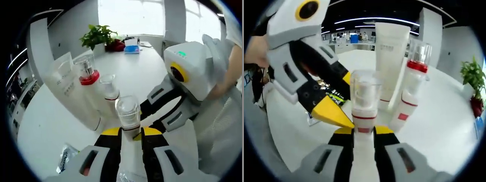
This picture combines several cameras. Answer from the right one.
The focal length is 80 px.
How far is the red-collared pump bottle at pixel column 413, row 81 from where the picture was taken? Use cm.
8.7 cm
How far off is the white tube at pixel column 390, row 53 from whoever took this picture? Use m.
0.115 m
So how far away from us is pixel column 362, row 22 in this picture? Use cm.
386.1 cm
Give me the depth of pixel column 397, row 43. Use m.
0.104 m
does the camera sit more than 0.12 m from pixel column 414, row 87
no
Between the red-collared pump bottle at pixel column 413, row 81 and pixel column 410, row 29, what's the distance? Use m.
0.089 m
